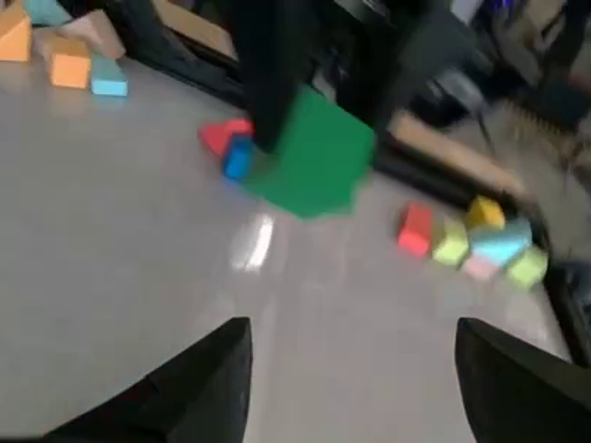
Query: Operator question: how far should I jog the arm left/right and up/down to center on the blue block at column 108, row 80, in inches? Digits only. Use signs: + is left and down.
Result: +7, -2
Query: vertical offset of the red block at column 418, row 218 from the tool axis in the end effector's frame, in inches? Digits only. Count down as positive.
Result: +3
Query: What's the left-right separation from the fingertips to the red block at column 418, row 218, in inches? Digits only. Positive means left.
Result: -4
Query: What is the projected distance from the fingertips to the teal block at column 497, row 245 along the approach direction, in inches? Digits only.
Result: 14
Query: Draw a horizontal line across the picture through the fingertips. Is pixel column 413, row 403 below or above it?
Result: below
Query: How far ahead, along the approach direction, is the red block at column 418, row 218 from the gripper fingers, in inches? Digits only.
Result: 15
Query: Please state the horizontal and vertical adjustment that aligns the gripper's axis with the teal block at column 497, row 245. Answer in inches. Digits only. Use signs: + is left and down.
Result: -7, +4
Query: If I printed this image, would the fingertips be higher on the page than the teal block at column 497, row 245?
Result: no
